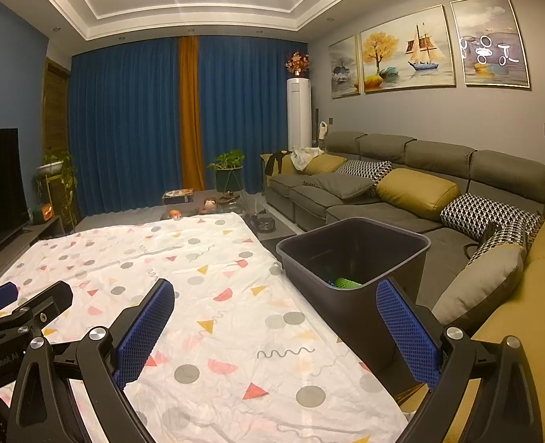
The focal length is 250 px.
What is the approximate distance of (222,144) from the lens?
330.7cm

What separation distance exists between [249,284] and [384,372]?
1.142 feet

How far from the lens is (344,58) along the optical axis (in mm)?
2528

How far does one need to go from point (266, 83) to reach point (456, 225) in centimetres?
315.2

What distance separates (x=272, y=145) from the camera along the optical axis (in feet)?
11.711

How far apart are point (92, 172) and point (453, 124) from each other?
13.598 feet

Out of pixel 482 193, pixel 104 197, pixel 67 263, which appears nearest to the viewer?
pixel 67 263

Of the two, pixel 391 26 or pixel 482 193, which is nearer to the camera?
pixel 482 193

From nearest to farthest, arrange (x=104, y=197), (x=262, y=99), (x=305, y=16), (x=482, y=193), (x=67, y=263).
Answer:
(x=67, y=263) → (x=482, y=193) → (x=305, y=16) → (x=104, y=197) → (x=262, y=99)

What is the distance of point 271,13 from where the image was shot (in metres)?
2.440

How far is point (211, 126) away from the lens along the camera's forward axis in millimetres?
3177

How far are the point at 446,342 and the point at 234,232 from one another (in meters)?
0.618

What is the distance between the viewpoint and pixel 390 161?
2013 millimetres

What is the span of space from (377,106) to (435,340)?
275.2cm

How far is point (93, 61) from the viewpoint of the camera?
7.266 ft

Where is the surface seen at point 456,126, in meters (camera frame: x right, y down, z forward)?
(1.466, -0.742, 1.455)

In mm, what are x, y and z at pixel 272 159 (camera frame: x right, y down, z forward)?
(0, -739, 2915)

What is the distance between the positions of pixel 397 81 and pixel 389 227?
221.0 centimetres

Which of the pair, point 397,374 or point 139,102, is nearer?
point 397,374

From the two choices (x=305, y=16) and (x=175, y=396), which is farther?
(x=305, y=16)

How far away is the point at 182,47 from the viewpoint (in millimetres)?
2648

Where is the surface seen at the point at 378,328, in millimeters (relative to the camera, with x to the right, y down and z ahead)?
(177, 180, 360)

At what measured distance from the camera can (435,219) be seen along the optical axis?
1349 millimetres
